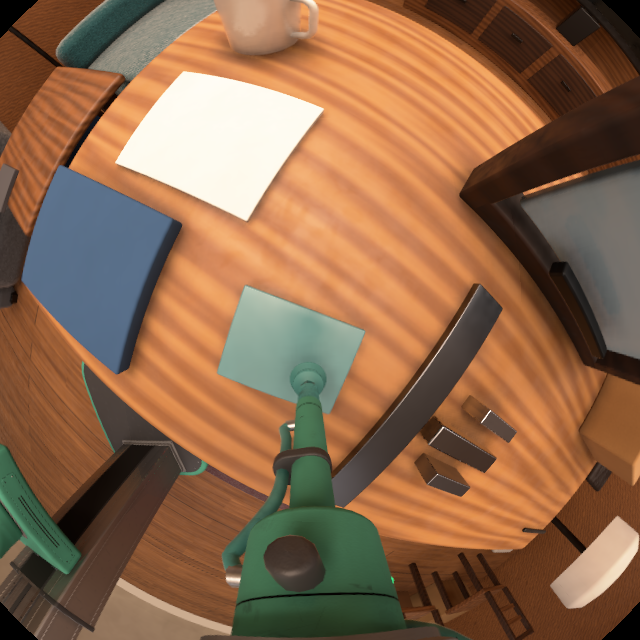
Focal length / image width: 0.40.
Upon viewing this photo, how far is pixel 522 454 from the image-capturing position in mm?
310

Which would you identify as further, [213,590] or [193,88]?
[213,590]

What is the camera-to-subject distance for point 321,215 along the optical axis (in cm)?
24.5

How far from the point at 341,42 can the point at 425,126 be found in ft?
0.603

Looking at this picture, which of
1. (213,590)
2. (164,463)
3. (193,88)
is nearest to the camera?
(193,88)

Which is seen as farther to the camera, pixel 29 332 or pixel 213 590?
pixel 213 590

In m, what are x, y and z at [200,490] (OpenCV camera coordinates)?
(-0.653, 0.932, 1.083)

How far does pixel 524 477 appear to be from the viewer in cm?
32.1

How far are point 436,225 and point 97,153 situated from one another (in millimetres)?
467

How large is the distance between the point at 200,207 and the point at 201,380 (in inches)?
7.48

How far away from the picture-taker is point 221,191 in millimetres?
228

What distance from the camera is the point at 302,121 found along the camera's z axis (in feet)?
0.723

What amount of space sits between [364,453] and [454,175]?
1.136ft

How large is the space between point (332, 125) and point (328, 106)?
3.0cm

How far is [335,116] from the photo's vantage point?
228 millimetres

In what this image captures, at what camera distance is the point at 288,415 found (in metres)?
0.272

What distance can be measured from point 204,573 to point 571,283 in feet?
8.847

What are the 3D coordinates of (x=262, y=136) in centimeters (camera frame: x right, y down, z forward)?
(-6.1, -19.6, 22.1)

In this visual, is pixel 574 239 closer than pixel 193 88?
Yes

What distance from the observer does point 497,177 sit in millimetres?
174

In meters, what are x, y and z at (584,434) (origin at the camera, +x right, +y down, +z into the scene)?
(0.566, 0.245, 0.297)

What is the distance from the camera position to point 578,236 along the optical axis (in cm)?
15.7

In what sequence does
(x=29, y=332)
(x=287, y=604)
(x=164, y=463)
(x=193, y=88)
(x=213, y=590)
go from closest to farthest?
1. (x=287, y=604)
2. (x=193, y=88)
3. (x=164, y=463)
4. (x=29, y=332)
5. (x=213, y=590)
